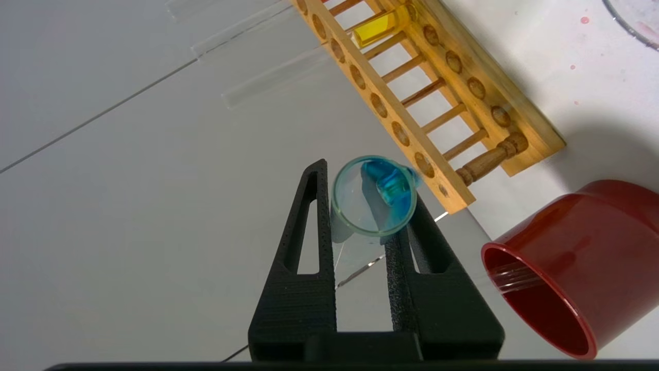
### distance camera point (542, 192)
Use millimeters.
283 millimeters

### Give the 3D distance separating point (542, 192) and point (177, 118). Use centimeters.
47.2 centimeters

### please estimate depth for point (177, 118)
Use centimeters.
49.6 centimeters

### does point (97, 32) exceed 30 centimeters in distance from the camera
Yes

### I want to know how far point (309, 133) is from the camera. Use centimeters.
47.4 centimeters

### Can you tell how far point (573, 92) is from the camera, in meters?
0.203 meters

